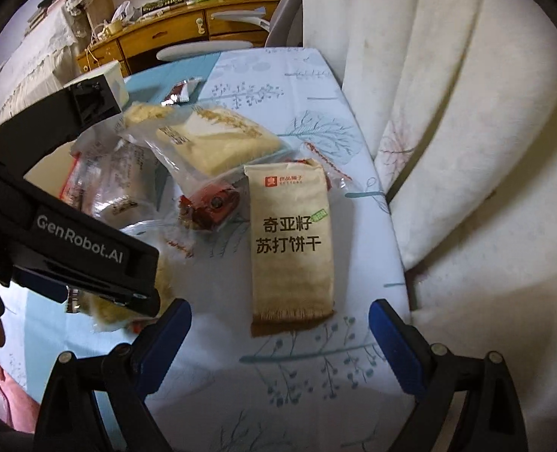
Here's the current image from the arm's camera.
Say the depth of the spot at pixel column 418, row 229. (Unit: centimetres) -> 15.6 cm
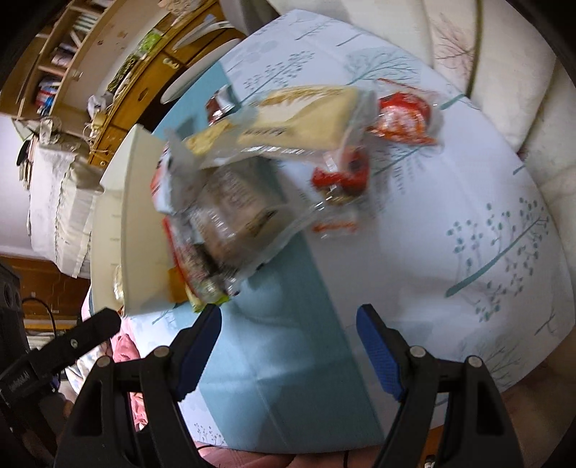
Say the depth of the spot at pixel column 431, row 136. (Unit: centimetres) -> 13.4 cm
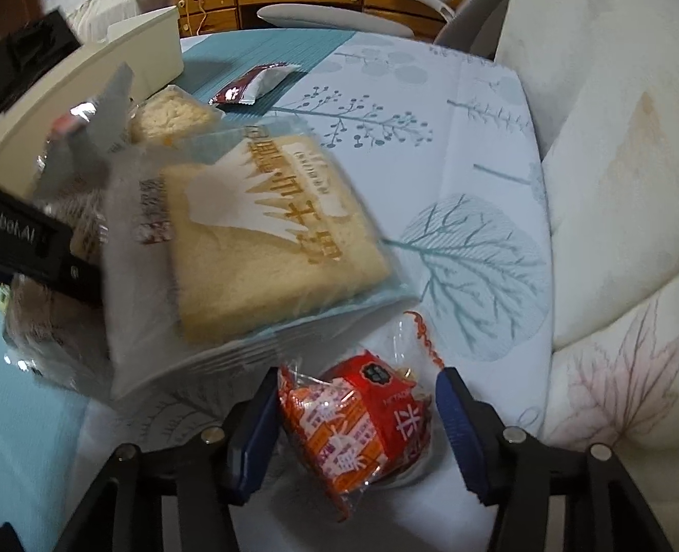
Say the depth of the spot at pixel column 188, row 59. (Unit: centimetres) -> 30.4 cm
